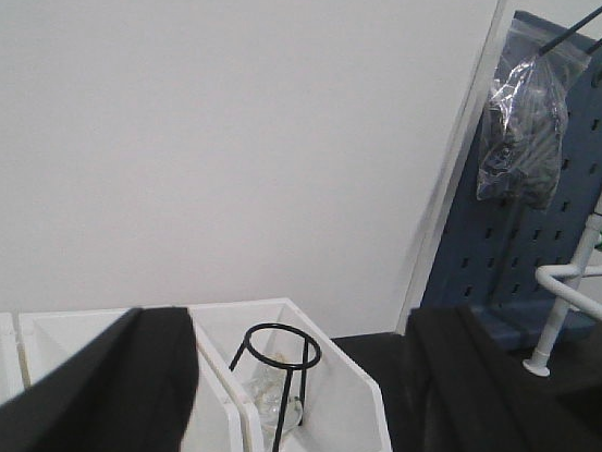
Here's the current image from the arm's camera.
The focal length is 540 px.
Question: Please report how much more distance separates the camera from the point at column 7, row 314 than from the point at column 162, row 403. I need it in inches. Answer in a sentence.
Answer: The distance from the camera to the point at column 7, row 314 minus the distance to the point at column 162, row 403 comes out to 16.8 inches.

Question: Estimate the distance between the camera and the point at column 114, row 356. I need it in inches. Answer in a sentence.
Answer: From the viewpoint of this photo, the point at column 114, row 356 is 4.0 inches away.

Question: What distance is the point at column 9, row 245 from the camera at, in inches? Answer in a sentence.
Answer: The point at column 9, row 245 appears at a camera distance of 21.7 inches.

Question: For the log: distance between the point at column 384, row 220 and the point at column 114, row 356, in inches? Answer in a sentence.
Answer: The distance from the point at column 384, row 220 to the point at column 114, row 356 is 29.0 inches.

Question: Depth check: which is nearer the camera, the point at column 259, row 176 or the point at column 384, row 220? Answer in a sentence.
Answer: The point at column 259, row 176 and the point at column 384, row 220 differ in depth, and the closer of them is the point at column 259, row 176.

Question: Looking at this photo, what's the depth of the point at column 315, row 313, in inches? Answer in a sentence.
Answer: The distance from the camera to the point at column 315, row 313 is 32.2 inches.

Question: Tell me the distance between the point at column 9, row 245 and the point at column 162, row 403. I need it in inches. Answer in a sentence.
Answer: The straight-line distance between the point at column 9, row 245 and the point at column 162, row 403 is 21.0 inches.

